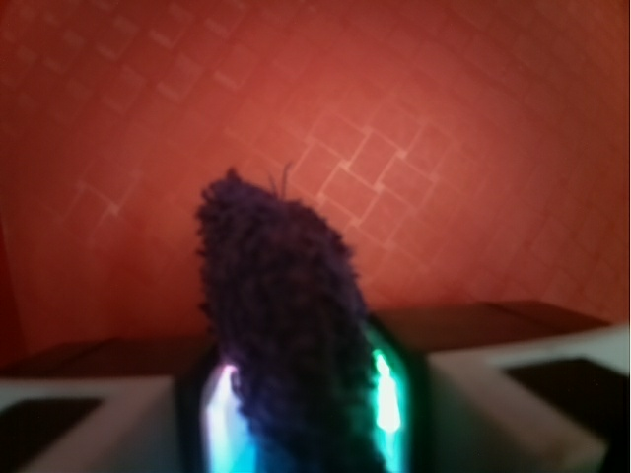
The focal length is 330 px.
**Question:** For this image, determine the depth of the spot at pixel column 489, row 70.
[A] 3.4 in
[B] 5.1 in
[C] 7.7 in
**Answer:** [A]

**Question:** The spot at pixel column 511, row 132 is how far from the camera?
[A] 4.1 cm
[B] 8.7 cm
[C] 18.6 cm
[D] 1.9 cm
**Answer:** [B]

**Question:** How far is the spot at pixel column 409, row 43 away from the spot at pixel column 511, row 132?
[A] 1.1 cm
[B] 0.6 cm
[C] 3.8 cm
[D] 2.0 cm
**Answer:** [C]

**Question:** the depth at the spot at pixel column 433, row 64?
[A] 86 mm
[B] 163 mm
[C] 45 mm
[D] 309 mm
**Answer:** [A]

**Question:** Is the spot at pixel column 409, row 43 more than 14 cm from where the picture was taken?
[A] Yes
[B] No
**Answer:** [B]

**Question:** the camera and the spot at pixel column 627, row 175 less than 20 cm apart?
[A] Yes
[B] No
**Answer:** [A]

